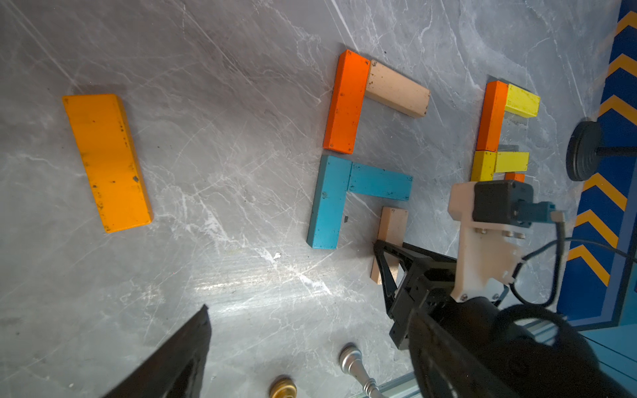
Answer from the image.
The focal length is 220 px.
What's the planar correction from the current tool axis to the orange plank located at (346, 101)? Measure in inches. Right: 1.3 inches / up: 2.6 inches
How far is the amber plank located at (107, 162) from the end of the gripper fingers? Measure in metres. 0.168 metres
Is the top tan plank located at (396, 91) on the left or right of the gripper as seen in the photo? Right
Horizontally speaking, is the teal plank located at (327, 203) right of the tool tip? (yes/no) Yes
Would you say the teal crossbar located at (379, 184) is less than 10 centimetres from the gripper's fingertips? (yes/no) No
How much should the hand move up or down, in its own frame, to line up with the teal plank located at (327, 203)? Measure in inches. Down: 0.8 inches
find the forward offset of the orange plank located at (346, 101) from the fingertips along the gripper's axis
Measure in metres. 0.172 metres
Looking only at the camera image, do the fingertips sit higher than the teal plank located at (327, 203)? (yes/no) No
